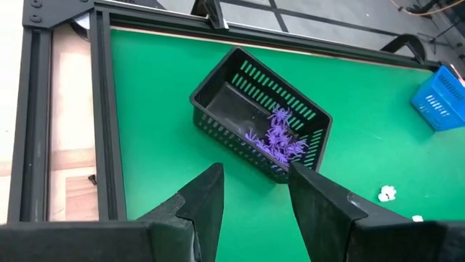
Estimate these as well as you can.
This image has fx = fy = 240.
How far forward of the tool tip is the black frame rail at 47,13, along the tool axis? about 6.0 inches
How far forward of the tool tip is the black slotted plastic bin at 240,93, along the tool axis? about 8.6 inches
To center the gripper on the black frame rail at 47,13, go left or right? left
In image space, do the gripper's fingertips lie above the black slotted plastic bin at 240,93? no
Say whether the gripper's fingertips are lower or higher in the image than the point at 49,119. lower
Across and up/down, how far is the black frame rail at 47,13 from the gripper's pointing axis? left: 7.5 inches, then up: 3.5 inches
